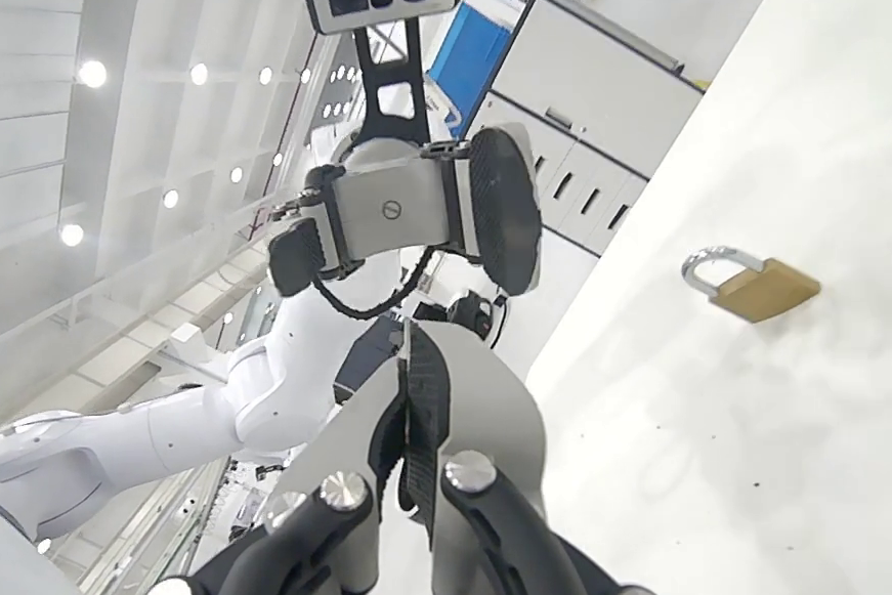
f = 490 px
The actual length of the padlock at pixel (755,289) is close to 6.3cm.
The padlock at pixel (755,289) is at a depth of 27.1cm.
